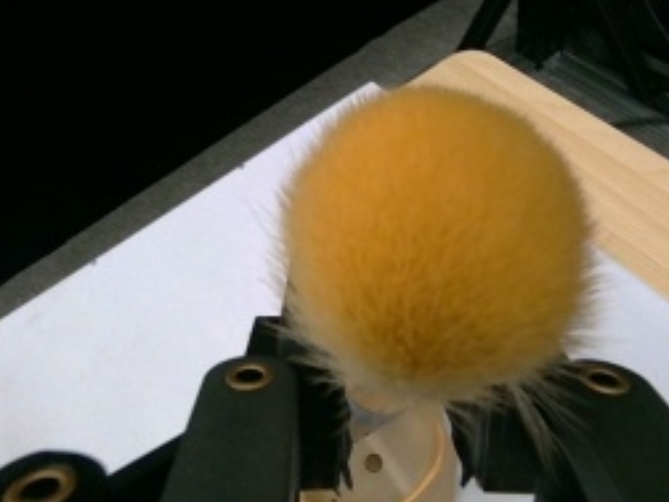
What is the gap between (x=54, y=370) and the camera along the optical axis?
0.367m

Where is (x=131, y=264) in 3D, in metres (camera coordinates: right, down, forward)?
(-0.142, 0.009, 0.405)

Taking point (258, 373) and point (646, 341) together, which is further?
point (646, 341)

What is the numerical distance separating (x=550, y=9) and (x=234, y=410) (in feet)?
5.024

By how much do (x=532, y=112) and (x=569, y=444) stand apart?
0.419m

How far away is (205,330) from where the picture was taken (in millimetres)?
361

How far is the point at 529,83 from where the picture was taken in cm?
45.9

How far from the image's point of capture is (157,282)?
0.390 meters

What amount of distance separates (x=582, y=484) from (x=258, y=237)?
0.344m

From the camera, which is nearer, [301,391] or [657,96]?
[301,391]

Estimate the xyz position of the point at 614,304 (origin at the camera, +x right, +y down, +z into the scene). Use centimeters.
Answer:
(15.4, 2.9, 31.8)

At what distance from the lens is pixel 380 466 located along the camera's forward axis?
10.75 inches

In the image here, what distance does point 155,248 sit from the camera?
0.409m

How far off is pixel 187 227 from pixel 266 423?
36.2cm

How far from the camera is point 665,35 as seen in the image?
1.259m

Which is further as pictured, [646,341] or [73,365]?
[73,365]

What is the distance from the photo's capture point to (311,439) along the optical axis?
3.15 inches
